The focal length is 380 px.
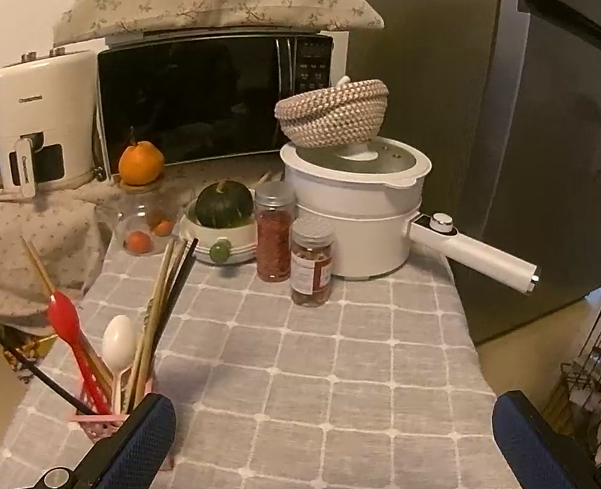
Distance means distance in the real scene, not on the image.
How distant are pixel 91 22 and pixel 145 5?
0.308 feet

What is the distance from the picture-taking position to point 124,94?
59.8 cm

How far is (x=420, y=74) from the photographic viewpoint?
2.365ft

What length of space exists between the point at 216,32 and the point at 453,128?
1.543 ft

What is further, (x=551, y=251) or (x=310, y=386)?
(x=551, y=251)

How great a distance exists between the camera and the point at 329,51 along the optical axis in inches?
27.16

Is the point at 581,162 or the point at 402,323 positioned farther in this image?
the point at 581,162

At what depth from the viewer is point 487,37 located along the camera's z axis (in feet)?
1.730

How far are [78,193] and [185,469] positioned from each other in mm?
597

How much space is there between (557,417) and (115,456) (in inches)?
27.89

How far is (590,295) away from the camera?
3.539ft

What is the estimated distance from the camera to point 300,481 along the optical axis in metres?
0.317

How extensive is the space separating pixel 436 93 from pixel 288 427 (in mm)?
650

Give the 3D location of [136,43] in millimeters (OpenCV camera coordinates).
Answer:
(-292, -357, 563)

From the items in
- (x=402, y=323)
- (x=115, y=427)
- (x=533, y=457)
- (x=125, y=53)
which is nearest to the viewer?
(x=533, y=457)

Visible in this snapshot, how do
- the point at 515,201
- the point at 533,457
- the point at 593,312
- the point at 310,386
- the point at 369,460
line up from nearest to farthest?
the point at 533,457 < the point at 369,460 < the point at 310,386 < the point at 515,201 < the point at 593,312

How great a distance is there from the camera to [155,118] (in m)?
0.642

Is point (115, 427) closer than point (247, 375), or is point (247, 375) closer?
point (115, 427)

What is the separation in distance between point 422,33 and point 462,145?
10.49 inches

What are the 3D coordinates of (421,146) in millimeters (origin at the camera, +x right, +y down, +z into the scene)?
(250, -211, 762)

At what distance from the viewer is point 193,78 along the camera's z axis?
630 mm

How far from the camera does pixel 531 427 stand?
7.3 centimetres

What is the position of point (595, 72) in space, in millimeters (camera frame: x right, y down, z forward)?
(570, -368, 538)
